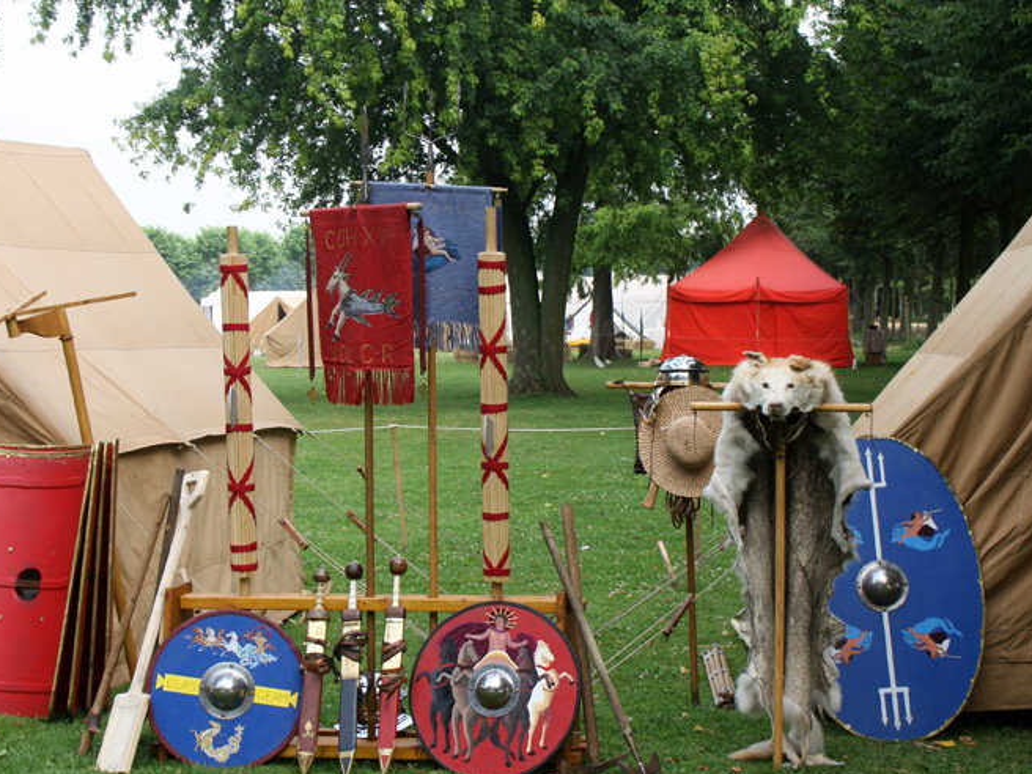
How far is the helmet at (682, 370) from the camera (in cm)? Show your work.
Edges: (657, 373), (708, 371)
Physical size ≈ 25.5 cm
Size in pixels = √((708 − 657)² + (373 − 371)²) = 51 px
Focal length ≈ 1220 px
Depth = focal length × physical size ÷ size in pixels = 1220 × 25.5 ÷ 51 = 610.0 cm
